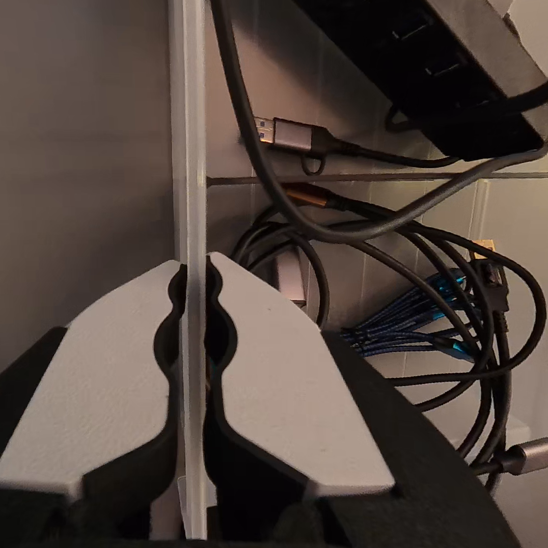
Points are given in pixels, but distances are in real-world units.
point [240, 380] → point [359, 412] length - 2.3 centimetres
point [359, 412] depth estimate - 7.9 centimetres
point [240, 380] depth (from camera) - 8.1 centimetres
point [181, 164] depth estimate - 15.6 centimetres
depth at point [140, 145] - 18.9 centimetres
sensor-to-point [150, 443] distance - 6.5 centimetres
